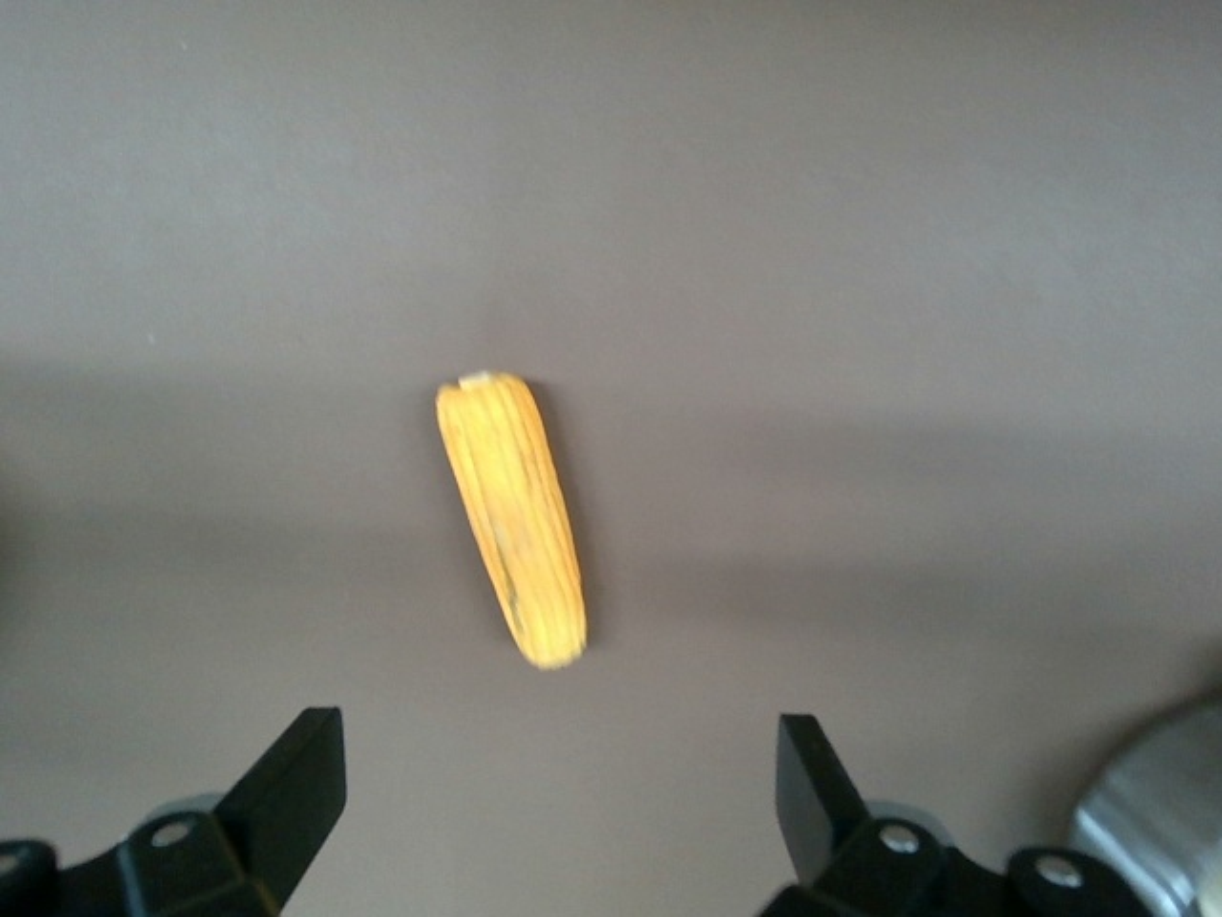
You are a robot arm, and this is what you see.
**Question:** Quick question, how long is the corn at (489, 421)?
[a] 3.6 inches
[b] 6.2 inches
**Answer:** b

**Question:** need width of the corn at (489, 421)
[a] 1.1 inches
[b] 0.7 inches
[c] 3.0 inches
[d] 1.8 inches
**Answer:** d

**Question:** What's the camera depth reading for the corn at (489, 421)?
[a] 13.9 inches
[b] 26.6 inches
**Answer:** a

